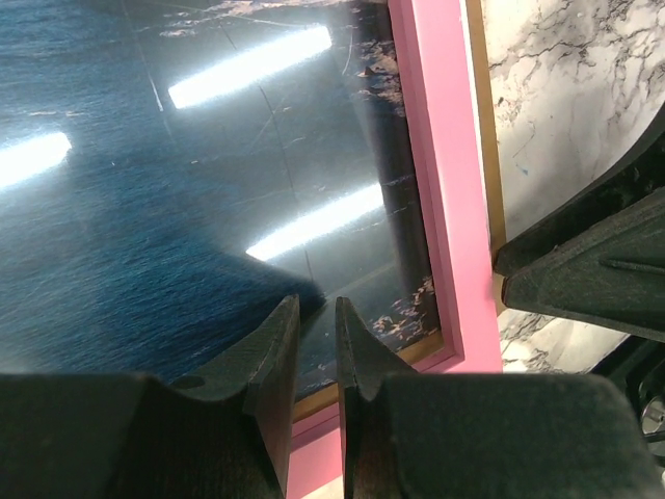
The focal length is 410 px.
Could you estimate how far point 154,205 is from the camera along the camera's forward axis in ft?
0.408

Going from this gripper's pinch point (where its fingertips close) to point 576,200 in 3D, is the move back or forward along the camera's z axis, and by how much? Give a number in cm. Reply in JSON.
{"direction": "forward", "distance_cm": 3.2}

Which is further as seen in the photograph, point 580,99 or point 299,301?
point 580,99

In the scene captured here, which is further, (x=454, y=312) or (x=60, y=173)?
(x=454, y=312)

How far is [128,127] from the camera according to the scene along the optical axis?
118mm

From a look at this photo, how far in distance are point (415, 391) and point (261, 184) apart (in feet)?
0.375

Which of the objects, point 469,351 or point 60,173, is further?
point 469,351

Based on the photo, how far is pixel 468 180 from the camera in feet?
0.502

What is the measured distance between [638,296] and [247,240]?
0.138 meters

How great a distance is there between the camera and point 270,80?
0.438 ft

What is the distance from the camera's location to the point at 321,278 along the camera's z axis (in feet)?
0.513

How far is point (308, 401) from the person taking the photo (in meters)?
0.163

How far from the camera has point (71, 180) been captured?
0.115m

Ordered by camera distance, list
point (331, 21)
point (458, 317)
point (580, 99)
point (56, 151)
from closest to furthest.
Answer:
point (56, 151), point (331, 21), point (458, 317), point (580, 99)

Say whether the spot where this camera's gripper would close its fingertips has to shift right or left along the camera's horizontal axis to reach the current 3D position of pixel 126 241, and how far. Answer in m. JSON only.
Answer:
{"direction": "left", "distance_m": 0.057}

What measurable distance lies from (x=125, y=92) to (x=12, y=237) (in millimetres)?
51

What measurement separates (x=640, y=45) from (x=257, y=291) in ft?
0.818

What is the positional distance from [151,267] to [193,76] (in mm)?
61

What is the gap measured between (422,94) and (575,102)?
0.118 metres

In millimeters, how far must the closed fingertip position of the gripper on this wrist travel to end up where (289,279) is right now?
14

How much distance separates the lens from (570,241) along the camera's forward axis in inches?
5.81

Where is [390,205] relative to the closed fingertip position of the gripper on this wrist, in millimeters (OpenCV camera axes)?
(28, -39, 15)

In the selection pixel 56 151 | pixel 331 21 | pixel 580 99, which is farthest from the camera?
pixel 580 99

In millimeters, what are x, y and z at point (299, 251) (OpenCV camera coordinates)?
(-13, -1, 150)

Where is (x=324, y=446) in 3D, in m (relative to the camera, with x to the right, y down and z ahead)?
(-0.004, 0.072, 0.153)

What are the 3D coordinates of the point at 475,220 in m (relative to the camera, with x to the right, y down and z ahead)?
(0.054, -0.013, 0.157)

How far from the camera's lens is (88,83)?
0.371 ft
